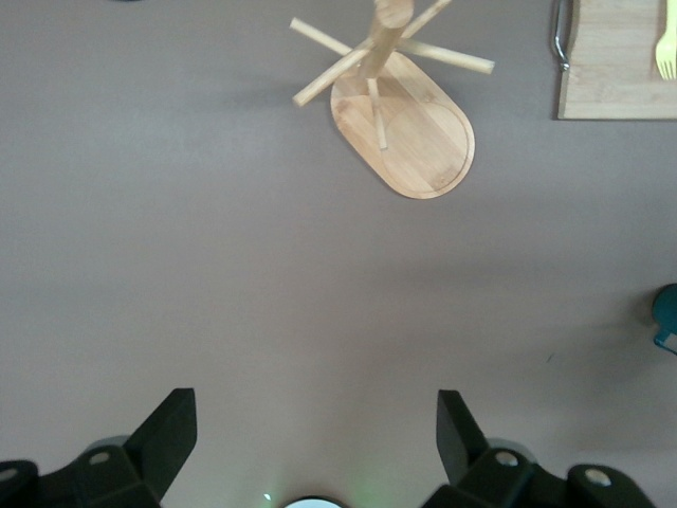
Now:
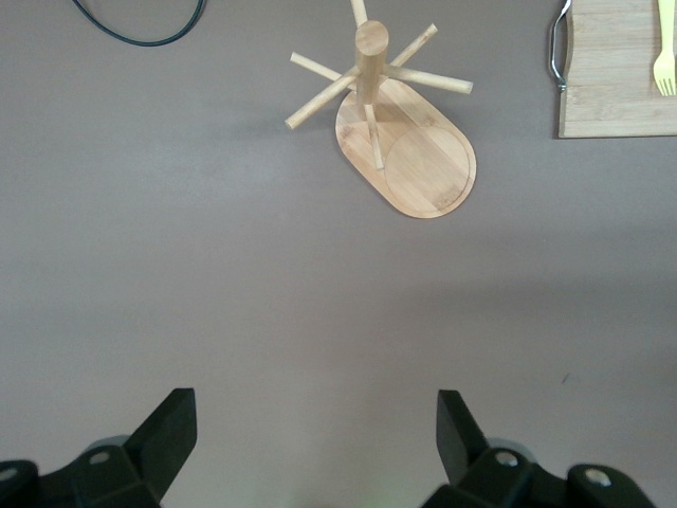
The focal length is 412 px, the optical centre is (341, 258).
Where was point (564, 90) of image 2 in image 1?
[566, 69]
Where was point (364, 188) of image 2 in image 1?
[359, 167]
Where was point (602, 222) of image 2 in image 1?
[594, 206]
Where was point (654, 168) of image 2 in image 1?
[647, 153]
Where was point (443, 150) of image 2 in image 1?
[442, 129]
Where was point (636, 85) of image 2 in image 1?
[637, 66]
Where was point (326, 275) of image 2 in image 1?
[318, 256]
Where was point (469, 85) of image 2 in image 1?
[490, 64]
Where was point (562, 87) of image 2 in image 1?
[564, 66]
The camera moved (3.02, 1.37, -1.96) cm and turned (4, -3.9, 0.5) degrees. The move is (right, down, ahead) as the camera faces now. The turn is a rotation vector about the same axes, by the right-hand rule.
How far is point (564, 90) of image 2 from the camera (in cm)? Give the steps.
In image 1: (566, 69)
Lens distortion: small
With the camera's turn undone = (566, 69) rotated by (-4, 3.9, -0.5) degrees = (595, 94)
Disparity in x = 595 - 564 = 31 px
Pixels from centre = 595 - 341 = 254 px
Depth = (focal length * move right - pixels from centre * move ahead) / disparity = (412 * 3.02 - 254 * (-1.96)) / 31 = (1244.24 - (-497.84)) / 31 = 1742.08 / 31 = 56.2 cm
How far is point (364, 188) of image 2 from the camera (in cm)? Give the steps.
In image 1: (359, 167)
Lens distortion: small
With the camera's turn undone = (359, 167) rotated by (-4, 3.9, -0.5) degrees = (386, 196)
Disparity in x = 386 - 364 = 22 px
Pixels from centre = 386 - 341 = 45 px
Depth = (focal length * move right - pixels from centre * move ahead) / disparity = (412 * 3.02 - 45 * (-1.96)) / 22 = (1244.24 - (-88.2)) / 22 = 1332.44 / 22 = 60.6 cm
